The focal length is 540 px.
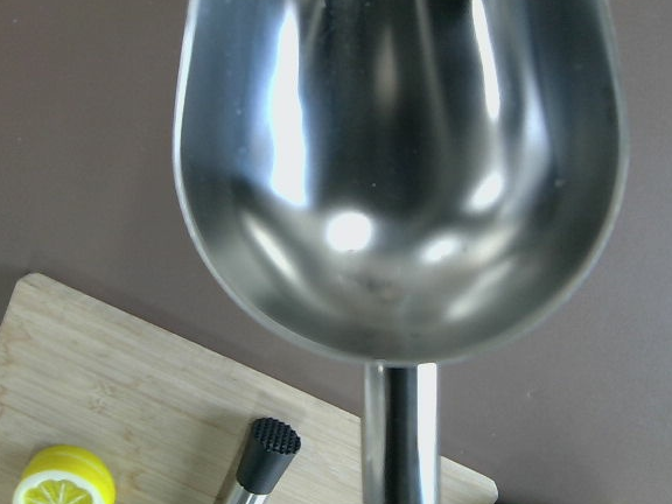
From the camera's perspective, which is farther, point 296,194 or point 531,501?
point 531,501

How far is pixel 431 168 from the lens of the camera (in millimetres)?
111

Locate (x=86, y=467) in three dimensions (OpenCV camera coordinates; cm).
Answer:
(-15.4, 13.3, 33.7)

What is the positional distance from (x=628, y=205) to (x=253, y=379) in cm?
25.4

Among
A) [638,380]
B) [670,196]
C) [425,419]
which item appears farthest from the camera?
[638,380]

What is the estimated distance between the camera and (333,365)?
34.9cm

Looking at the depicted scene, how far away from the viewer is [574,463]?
362 millimetres

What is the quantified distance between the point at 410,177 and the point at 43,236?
29.6 centimetres

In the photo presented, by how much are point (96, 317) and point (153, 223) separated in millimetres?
66

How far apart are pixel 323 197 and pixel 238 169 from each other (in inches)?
0.72

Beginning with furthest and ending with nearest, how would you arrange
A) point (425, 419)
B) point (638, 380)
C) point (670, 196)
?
point (638, 380) > point (670, 196) > point (425, 419)

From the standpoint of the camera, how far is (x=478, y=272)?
0.350ft

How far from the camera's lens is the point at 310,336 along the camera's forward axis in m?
0.105

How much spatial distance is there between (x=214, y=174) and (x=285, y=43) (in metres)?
0.030

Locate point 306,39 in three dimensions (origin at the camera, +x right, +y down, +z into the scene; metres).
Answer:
(-0.006, -0.044, 0.111)

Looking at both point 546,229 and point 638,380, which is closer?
point 546,229

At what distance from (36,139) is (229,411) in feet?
0.656

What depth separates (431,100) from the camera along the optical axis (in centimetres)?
11.1

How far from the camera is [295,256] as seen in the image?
0.108 metres

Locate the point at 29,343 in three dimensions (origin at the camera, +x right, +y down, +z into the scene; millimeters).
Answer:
(-186, 56, 333)

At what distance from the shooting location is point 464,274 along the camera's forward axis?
107mm

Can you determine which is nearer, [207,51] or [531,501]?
[207,51]

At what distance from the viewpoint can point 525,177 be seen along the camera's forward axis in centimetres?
11.0
